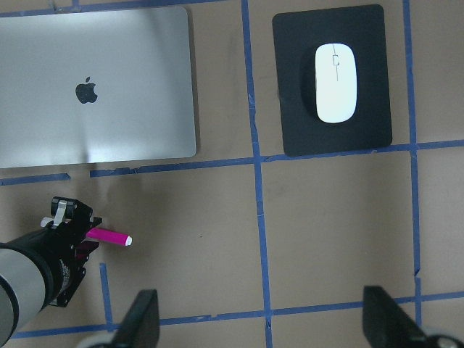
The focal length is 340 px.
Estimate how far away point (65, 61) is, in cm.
48.4
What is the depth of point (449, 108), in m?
0.51
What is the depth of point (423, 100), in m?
0.50
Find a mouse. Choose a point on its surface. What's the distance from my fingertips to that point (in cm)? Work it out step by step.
Where the fingertips would meet: at (258, 295), depth ≈ 16.0 cm
Mouse: at (334, 61), depth ≈ 47.5 cm
Forward = object depth - fingertip depth = 47.5 - 16.0 = 31.5 cm
Right of the fingertips ≈ 13.1 cm
Down from the fingertips ≈ -21.5 cm
Total distance = √(forward² + right² + down²) = √(31.5² + 13.1² + (-21.5)²) = 40.3 cm
